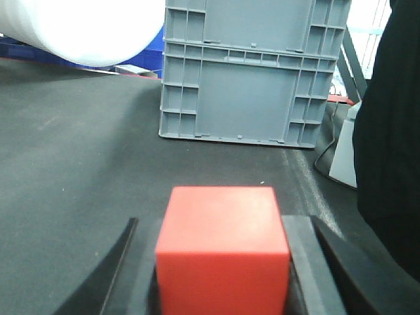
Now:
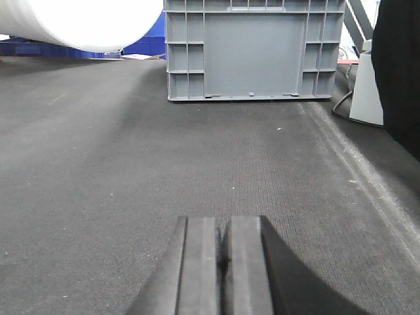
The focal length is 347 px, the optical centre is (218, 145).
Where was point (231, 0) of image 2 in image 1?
[228, 51]
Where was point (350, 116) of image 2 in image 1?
[330, 174]
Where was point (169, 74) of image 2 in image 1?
[162, 112]
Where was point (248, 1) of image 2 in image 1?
[245, 53]
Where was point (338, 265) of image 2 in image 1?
out of view
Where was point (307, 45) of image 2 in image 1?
[296, 98]
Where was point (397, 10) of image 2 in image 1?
[377, 116]
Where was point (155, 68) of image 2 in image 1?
[148, 89]
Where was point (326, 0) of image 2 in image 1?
[318, 60]
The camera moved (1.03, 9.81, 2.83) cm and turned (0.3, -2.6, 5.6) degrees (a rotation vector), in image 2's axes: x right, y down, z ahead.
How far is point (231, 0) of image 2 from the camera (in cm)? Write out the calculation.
Match in image 1: (228, 51)
Lens distortion: small
Corrected for the turn = (228, 51) rotated by (-0.3, 2.6, -5.6) degrees = (235, 51)
Shift in y = 51 - 0 = 51 px
Pixels from centre = 51 - 145 = -94 px
Depth = (focal length × move down - pixels from centre × move ahead) / shift = (347 × 9.81 - (-94) × 2.83) / 51 = (3404.07 - (-266.02)) / 51 = 3670.09 / 51 = 72.0 cm
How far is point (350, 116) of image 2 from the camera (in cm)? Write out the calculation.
Match in image 1: (330, 174)
Lens distortion: small
Corrected for the turn = (330, 174) rotated by (-0.3, 2.6, -5.6) degrees = (350, 164)
Shift in y = 164 - 116 = 48 px
Pixels from centre = 164 - 145 = 19 px
Depth = (focal length × move down - pixels from centre × move ahead) / shift = (347 × 9.81 - 19 × 2.83) / 48 = (3404.07 - 53.77) / 48 = 3350.3 / 48 = 69.8 cm
